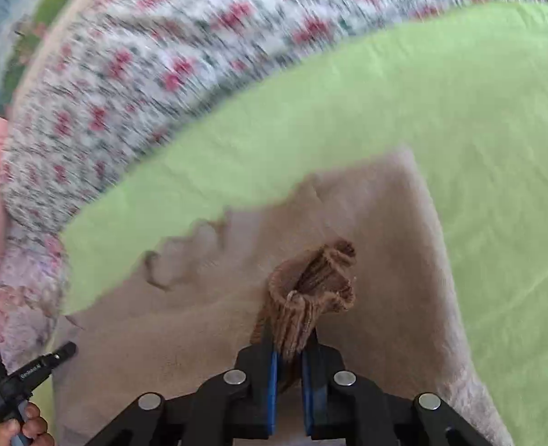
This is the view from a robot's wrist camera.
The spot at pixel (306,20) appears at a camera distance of 27.1 cm.
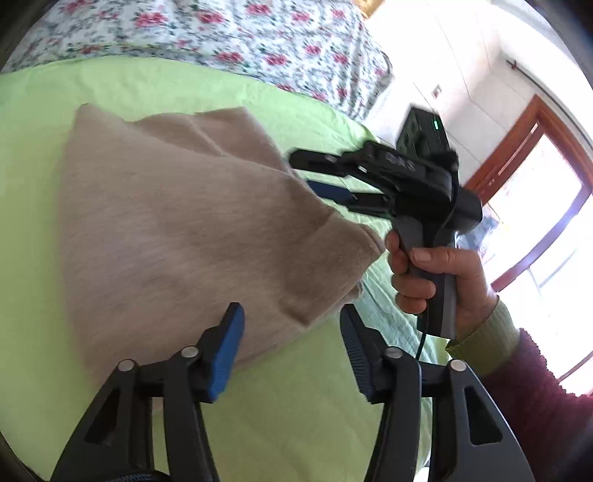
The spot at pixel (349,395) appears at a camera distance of 16.1 cm.
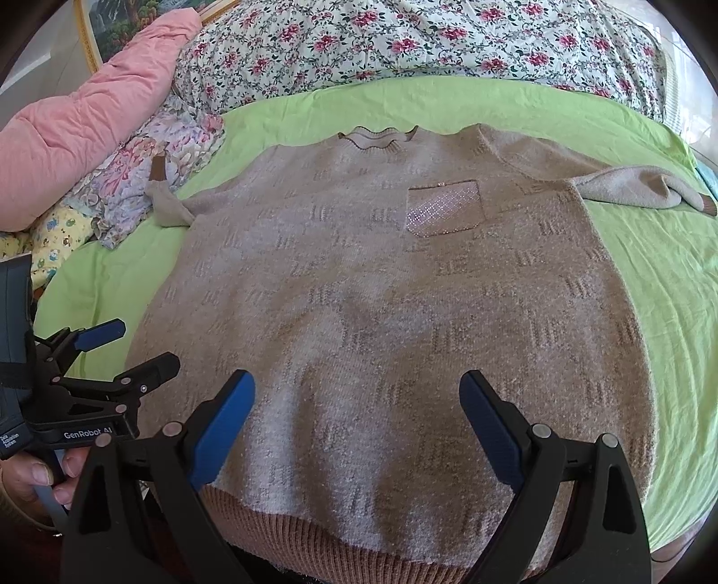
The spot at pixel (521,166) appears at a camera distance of 25.0 cm.
